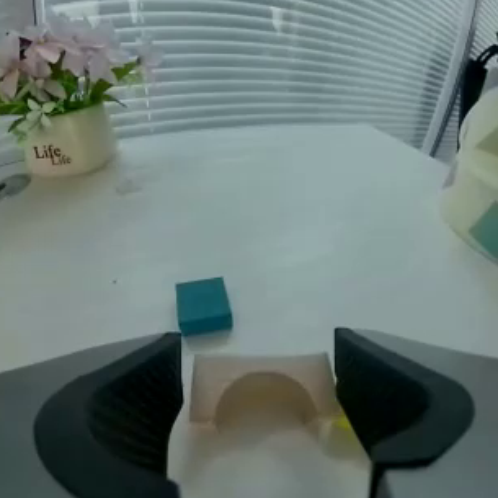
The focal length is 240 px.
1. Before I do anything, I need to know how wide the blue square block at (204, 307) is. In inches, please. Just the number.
1.2
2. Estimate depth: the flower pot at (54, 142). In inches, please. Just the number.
9.0
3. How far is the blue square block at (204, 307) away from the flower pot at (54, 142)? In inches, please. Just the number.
10.8
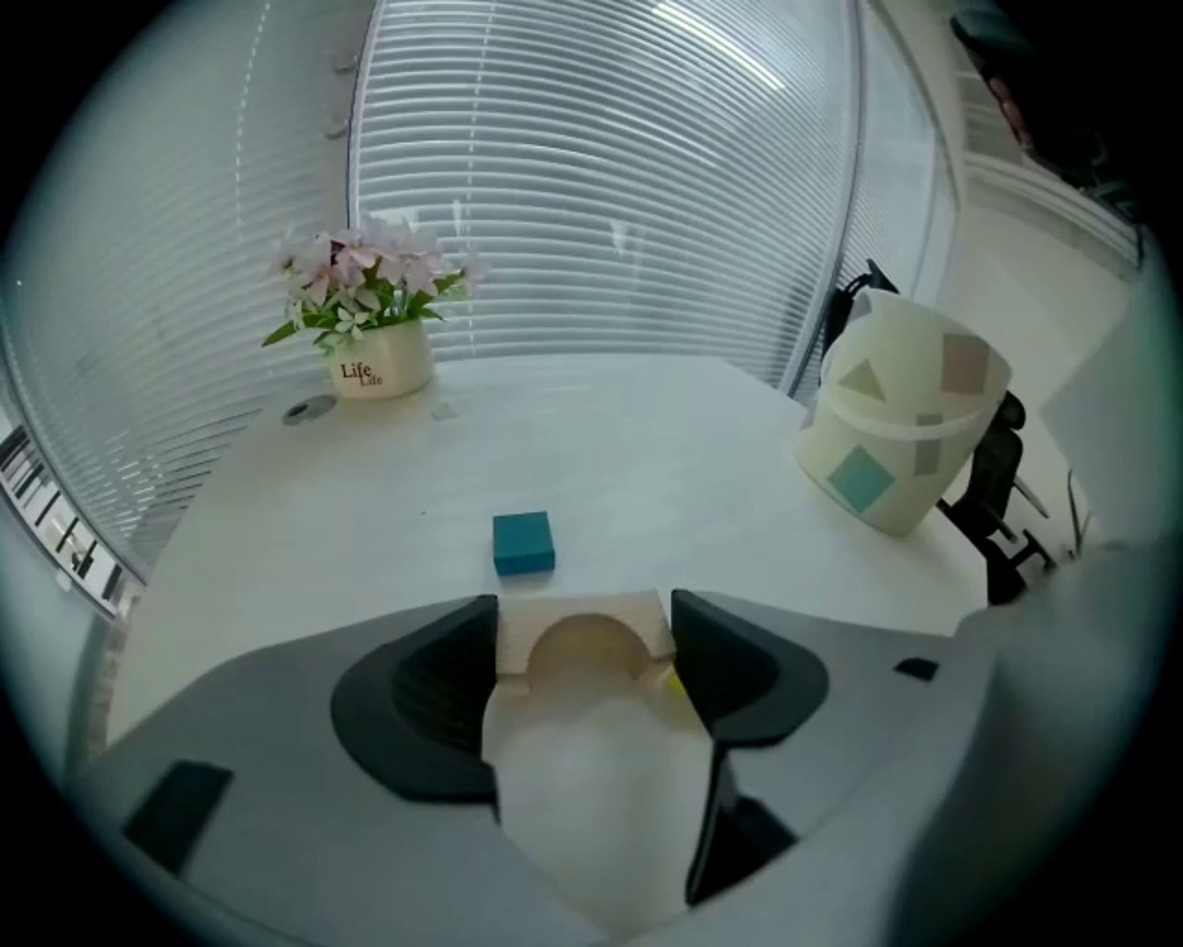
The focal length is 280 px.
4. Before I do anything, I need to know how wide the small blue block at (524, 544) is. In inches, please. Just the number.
1.2
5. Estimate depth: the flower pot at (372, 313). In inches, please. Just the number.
7.9
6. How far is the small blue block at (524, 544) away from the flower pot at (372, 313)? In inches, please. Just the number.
10.3
